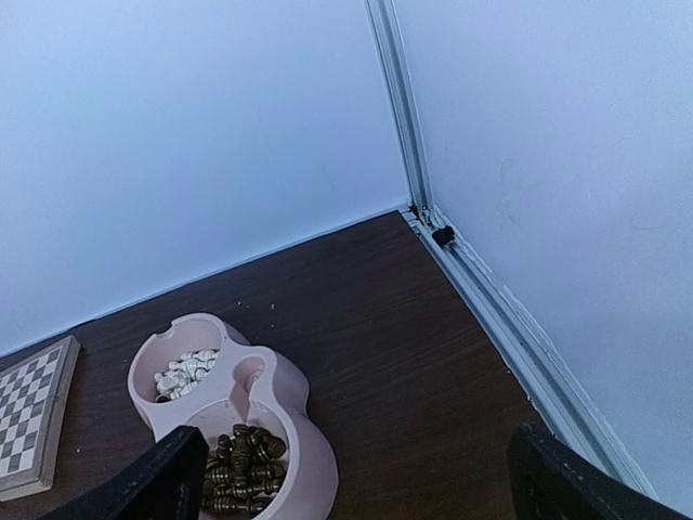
From the lens, the pink double bowl at column 253, row 385 is about 0.308 m away.
In the photo, the pink double bowl at column 253, row 385 is found to the left of the gripper.
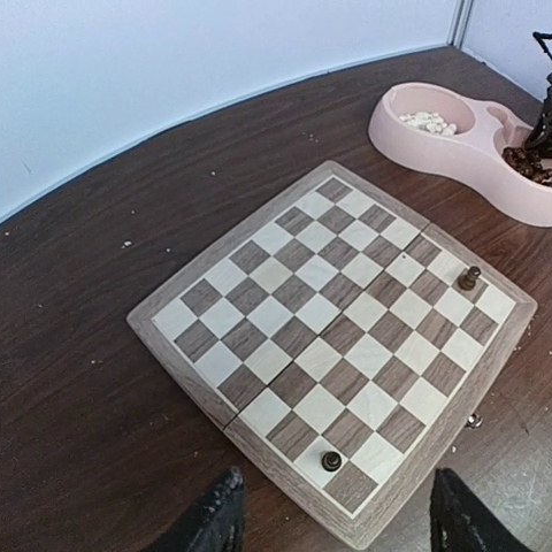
From the lens, the board at column 322, row 332 is about 0.329 m away.
In the photo, the pink double bowl at column 468, row 158 is found to the right of the gripper.
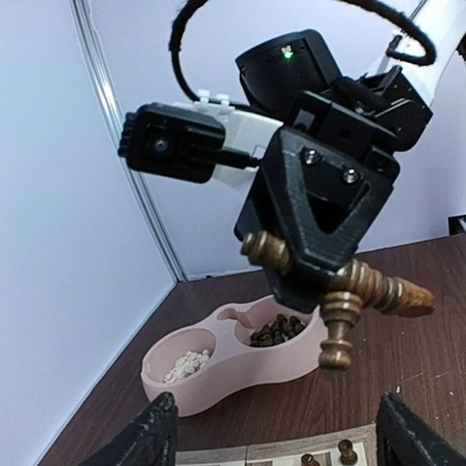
From the lens, the board at column 280, row 453 is about 0.286 m away.
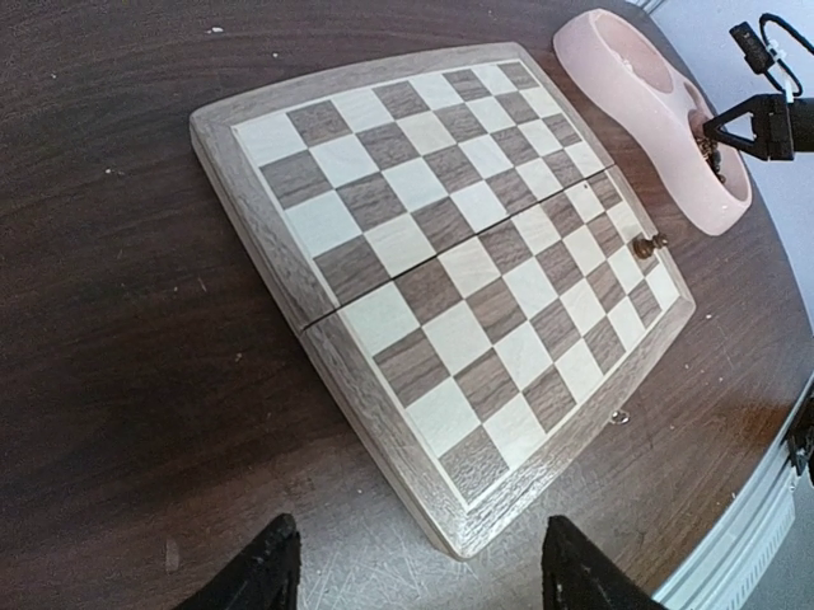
From the lens, the board at column 436, row 223 is about 0.237 m away.
